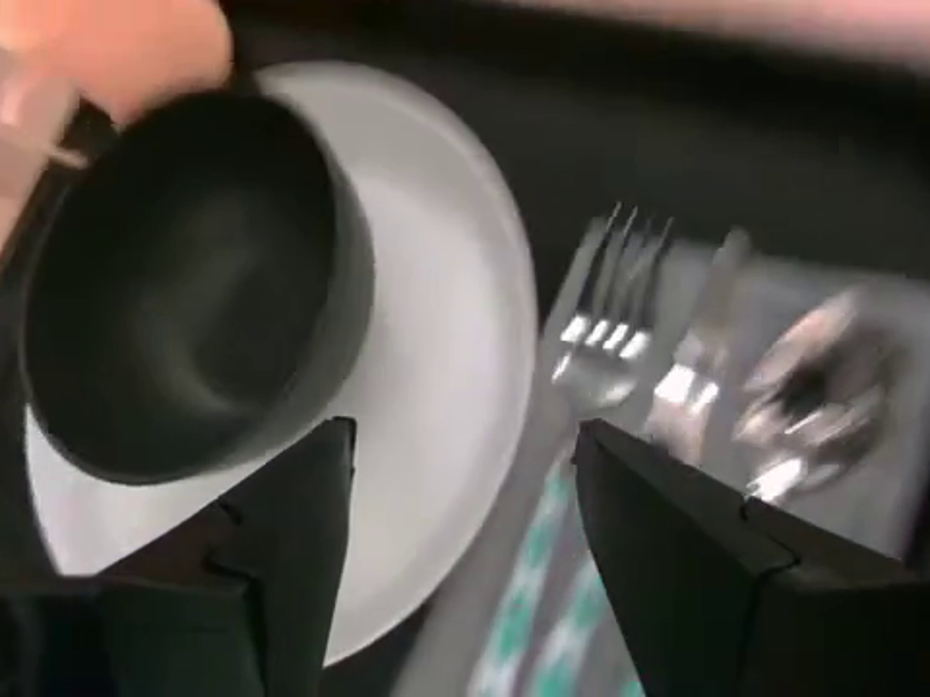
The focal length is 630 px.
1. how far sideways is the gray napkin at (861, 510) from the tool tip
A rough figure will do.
114mm right
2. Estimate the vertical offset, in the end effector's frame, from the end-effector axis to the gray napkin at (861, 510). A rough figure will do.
49mm down
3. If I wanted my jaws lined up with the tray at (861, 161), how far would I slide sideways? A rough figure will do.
135mm right
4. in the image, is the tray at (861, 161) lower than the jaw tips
no
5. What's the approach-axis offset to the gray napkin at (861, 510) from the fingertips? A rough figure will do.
about 52mm
